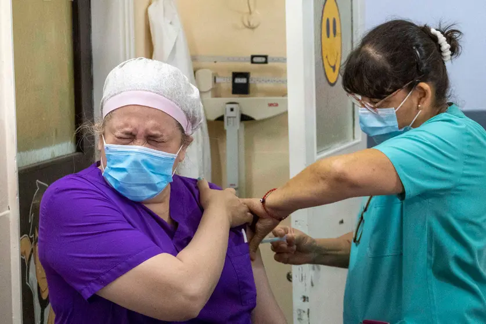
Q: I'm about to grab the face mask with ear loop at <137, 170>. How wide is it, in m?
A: 0.15
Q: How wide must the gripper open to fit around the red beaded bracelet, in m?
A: 0.07
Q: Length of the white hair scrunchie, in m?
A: 0.09
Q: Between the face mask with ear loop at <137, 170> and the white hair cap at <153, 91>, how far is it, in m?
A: 0.17
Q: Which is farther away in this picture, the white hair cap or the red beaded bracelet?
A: red beaded bracelet
